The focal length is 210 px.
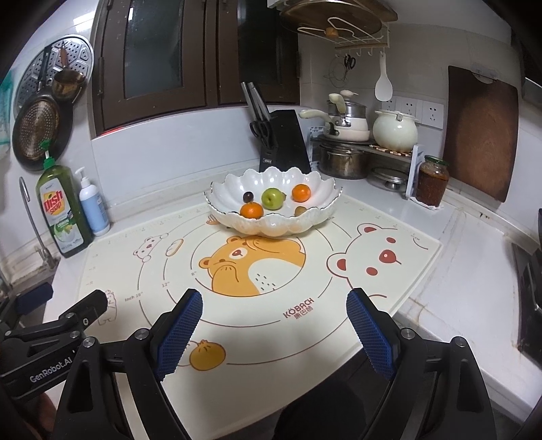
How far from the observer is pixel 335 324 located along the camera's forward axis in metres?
0.229

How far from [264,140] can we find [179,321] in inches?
23.93

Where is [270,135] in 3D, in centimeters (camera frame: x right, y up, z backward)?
(-0.9, 28.5, -56.3)

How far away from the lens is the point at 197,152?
0.567 meters

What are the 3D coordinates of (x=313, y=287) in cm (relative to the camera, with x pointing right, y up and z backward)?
(5.5, -7.7, -28.2)

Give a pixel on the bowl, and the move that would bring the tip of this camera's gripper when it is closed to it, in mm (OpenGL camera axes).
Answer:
(271, 226), offset (-5, 46, -201)

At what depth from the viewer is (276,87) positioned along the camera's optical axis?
2.205 ft

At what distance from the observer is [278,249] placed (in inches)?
14.12

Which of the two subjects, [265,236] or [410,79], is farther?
[410,79]

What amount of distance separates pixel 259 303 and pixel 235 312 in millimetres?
34

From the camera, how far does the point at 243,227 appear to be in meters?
0.347

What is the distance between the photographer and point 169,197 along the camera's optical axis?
55.6 cm

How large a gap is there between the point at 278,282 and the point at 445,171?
57.2 centimetres

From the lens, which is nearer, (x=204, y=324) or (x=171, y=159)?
(x=204, y=324)

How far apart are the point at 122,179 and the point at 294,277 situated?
0.525 metres

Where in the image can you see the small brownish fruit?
(300, 210)

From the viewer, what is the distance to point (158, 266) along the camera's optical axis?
0.324m

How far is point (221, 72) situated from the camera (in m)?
0.528
